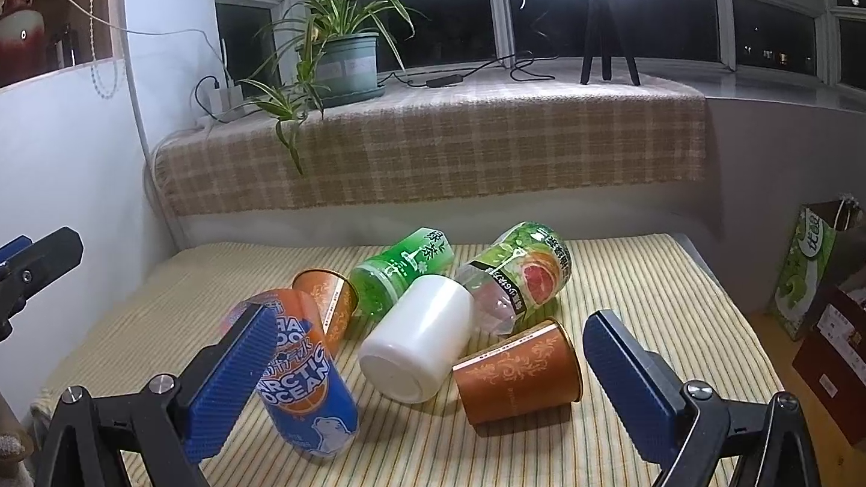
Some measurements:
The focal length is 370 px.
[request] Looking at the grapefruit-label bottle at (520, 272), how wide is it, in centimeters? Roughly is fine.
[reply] Looks like 8 cm.
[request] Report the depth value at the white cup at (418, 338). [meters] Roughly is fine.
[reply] 0.27 m from the camera.
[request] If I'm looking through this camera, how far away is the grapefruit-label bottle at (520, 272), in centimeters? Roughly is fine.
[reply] 32 cm from the camera.
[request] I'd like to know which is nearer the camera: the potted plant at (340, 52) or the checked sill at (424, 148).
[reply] Looks like the checked sill.
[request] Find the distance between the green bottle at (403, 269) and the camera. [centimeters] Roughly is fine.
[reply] Roughly 38 cm.
